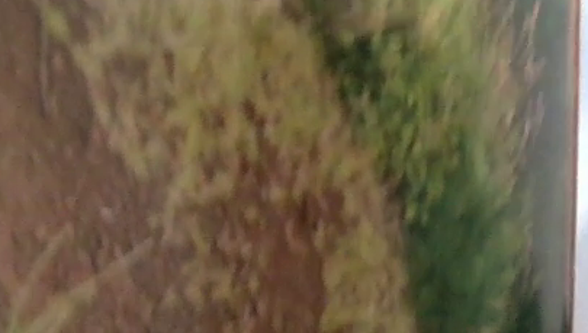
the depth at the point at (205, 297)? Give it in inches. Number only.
2.4

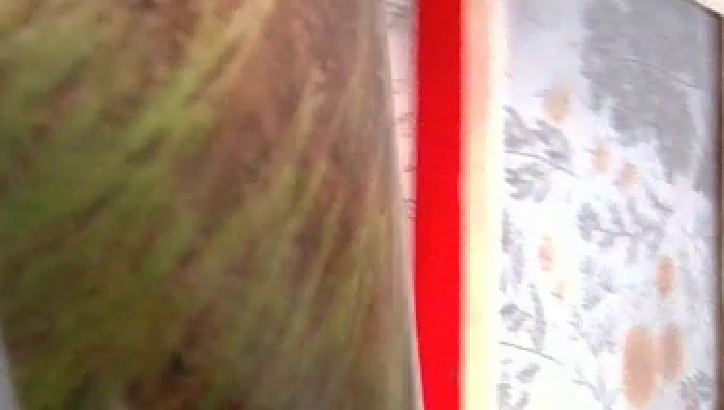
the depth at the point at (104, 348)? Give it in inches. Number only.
2.6

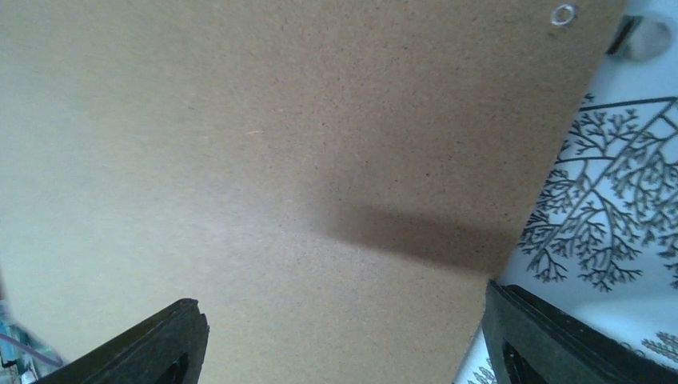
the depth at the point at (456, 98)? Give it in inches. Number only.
3.3

